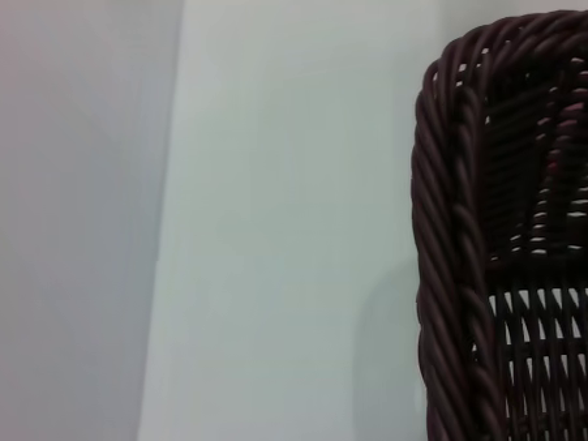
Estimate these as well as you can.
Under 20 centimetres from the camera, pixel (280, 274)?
no
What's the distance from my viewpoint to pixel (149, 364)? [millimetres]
approx. 411 millimetres
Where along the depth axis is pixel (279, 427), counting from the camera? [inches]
approx. 15.1 inches
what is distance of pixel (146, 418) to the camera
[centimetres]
approx. 39.7 centimetres
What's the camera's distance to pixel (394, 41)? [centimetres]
approx. 49.5 centimetres
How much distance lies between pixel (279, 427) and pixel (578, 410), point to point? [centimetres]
approx. 13.7 centimetres
